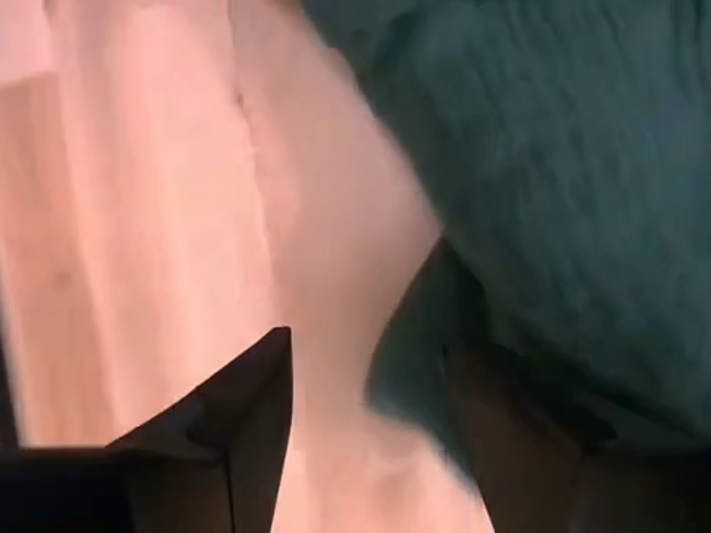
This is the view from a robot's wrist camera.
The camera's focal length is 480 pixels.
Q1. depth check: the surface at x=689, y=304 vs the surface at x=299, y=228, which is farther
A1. The surface at x=299, y=228.

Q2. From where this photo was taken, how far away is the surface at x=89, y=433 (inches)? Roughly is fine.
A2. 8 inches.

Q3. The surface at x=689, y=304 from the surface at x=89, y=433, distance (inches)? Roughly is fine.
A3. 10 inches.

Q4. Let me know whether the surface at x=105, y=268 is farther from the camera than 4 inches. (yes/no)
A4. Yes.

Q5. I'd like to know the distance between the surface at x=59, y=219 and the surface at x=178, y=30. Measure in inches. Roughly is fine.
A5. 4 inches.

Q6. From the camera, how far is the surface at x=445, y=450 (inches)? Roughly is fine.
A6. 7 inches.

